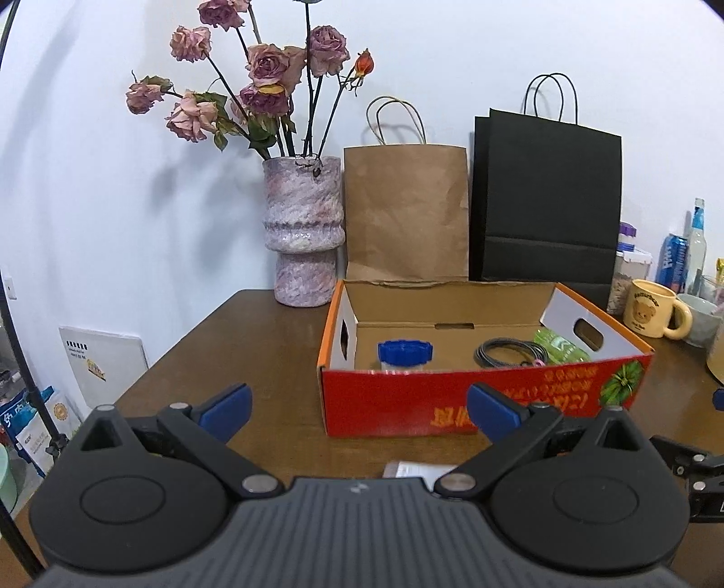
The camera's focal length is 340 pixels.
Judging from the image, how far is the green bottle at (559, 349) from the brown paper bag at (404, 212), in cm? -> 31.6 cm
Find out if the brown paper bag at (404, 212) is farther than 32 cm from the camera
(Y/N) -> Y
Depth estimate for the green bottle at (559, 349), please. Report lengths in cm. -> 35.3 cm
